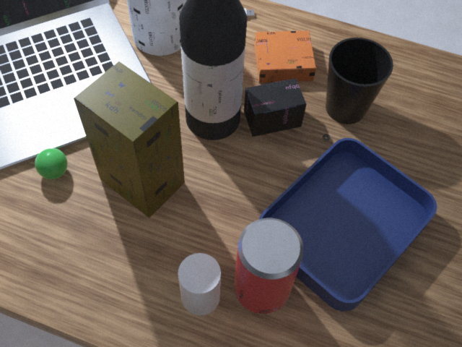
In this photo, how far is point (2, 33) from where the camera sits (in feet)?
2.78

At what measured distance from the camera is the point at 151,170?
0.64m

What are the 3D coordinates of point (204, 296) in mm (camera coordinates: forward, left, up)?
(598, 28, -128)

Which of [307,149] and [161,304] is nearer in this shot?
[161,304]

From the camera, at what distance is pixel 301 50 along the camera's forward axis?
826 mm

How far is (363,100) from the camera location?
29.08 inches

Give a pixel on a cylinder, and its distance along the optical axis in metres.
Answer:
[200,283], 0.595 metres

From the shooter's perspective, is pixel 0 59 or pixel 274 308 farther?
pixel 0 59

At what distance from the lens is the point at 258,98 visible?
0.75 metres

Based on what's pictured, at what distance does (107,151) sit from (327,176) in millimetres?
288

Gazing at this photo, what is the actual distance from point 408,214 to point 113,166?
372 mm

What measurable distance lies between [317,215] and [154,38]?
1.115 feet

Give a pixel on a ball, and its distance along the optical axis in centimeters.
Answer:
[51,163], 70.9 centimeters

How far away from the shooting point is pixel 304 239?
703 mm

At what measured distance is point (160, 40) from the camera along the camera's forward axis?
81.7 cm

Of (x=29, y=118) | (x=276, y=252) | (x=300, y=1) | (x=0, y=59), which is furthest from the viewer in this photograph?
(x=300, y=1)

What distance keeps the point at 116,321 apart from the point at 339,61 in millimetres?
438

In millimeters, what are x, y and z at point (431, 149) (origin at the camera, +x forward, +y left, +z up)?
(780, -273, 33)

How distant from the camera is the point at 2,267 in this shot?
67.7cm
